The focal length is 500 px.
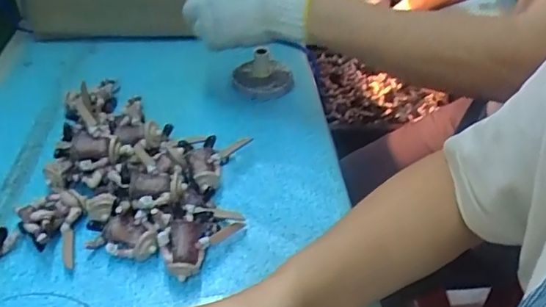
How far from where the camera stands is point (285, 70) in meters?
0.650

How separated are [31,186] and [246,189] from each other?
0.214m

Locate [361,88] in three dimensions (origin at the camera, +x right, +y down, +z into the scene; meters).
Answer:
(0.183, -0.134, 1.027)

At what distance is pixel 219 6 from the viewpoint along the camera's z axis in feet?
1.836

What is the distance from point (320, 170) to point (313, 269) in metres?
0.210

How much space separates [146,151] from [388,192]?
0.240m

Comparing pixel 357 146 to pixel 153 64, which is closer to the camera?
pixel 153 64

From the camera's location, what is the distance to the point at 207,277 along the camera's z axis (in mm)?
421

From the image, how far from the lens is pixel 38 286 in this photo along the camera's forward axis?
16.11 inches

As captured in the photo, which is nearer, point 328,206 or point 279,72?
point 328,206

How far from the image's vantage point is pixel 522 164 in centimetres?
31.2

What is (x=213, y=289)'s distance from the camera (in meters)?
0.411

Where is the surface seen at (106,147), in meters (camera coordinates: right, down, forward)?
(-0.159, -0.006, 0.472)

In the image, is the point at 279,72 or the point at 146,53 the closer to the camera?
the point at 279,72

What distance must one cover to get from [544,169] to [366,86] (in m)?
0.748

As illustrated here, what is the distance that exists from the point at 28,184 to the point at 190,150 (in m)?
0.163

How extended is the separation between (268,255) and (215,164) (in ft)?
0.373

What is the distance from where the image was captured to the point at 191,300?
40.2cm

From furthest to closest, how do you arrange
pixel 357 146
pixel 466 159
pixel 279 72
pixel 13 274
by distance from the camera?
pixel 357 146 → pixel 279 72 → pixel 13 274 → pixel 466 159

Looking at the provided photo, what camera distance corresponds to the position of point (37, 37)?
2.302ft

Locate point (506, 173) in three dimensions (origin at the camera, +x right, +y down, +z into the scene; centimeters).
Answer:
(15.4, 1.3, 32.7)

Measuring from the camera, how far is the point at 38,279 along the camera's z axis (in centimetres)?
41.5

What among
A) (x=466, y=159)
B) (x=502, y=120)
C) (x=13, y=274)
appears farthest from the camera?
(x=13, y=274)
